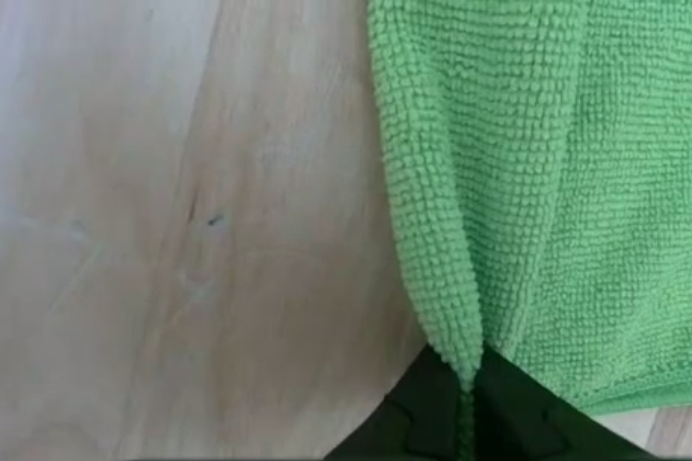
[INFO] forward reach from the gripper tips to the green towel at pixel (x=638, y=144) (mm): 21
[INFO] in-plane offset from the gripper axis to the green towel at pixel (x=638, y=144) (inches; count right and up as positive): (1.7, 1.8)
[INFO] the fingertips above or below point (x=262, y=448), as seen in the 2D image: above
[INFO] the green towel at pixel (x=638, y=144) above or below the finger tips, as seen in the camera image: above
